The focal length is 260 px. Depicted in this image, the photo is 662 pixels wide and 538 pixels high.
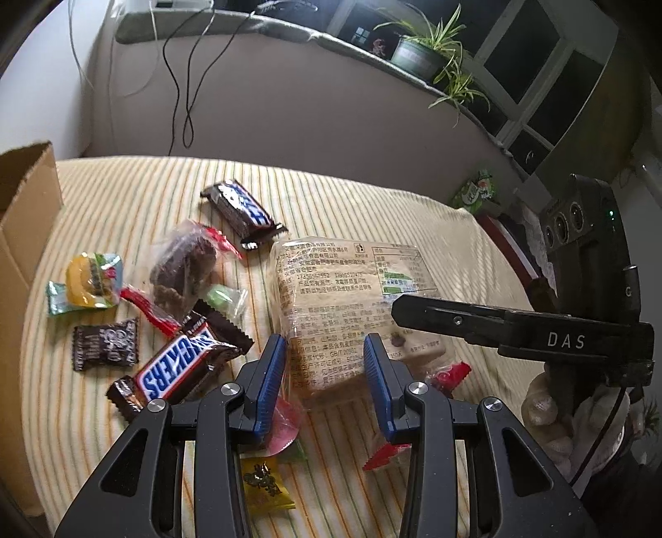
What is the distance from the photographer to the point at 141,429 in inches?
2.00

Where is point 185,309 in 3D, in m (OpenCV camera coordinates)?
(-0.079, 0.019, 0.126)

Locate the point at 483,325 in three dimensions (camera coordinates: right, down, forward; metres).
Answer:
(0.072, 0.023, 0.099)

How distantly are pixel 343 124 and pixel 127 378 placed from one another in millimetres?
626

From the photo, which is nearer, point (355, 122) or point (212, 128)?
point (212, 128)

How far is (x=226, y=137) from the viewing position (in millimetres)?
480

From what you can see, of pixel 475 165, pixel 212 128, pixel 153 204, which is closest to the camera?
pixel 153 204

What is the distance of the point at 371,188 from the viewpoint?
1.092 ft

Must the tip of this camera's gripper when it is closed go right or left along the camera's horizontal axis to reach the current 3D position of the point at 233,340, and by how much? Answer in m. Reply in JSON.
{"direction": "left", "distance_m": 0.050}

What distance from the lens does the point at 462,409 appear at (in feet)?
0.22

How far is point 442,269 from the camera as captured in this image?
0.28 metres

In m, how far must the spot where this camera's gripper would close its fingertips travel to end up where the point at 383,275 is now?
0.06

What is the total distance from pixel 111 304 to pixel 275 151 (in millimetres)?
539

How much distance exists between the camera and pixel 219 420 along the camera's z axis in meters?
0.06

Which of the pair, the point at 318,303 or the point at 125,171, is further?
the point at 125,171

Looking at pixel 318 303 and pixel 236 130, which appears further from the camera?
pixel 236 130

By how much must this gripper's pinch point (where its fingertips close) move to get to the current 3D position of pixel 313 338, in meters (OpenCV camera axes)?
(-0.006, -0.005, -0.011)

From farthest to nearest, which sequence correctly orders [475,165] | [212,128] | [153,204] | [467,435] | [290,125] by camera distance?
[475,165], [290,125], [212,128], [153,204], [467,435]

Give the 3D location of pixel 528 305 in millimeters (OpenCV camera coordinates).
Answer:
(353, 52, 340)

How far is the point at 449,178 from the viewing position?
78.0 cm

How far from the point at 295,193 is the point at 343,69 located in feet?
1.32

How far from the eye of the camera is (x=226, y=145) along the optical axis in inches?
19.53

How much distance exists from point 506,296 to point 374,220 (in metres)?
0.24

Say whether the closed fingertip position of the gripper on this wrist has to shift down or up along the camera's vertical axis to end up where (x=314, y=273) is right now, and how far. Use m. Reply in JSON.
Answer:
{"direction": "up", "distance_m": 0.036}

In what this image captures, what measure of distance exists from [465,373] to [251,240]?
6.55 inches

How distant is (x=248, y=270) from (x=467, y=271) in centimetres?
27.9

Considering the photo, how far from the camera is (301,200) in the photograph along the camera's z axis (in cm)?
25.2
